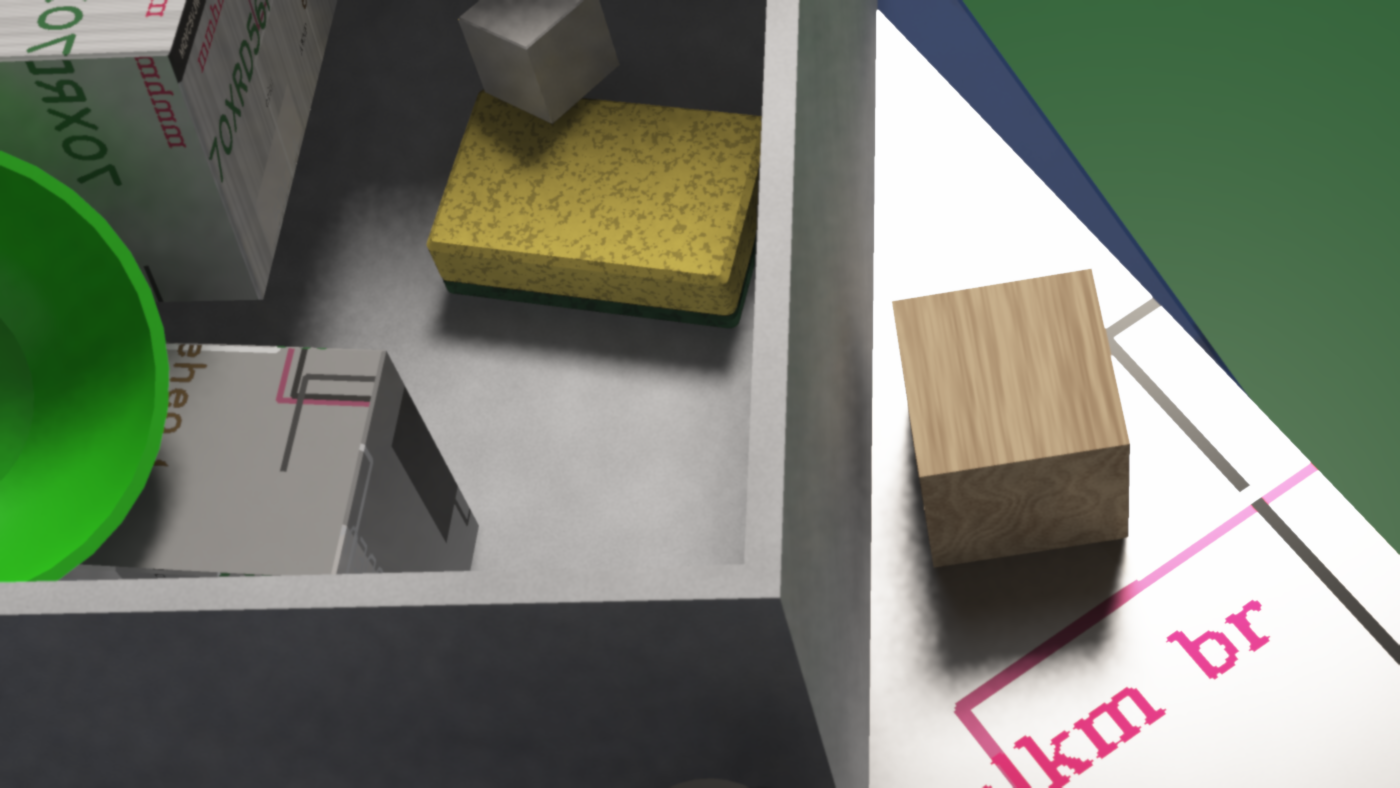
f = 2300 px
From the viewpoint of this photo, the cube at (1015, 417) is 54.7 centimetres away.
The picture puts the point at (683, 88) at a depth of 67.1 centimetres.
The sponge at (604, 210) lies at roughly 62.3 centimetres from the camera.
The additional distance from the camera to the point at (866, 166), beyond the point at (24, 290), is 9.0 centimetres.
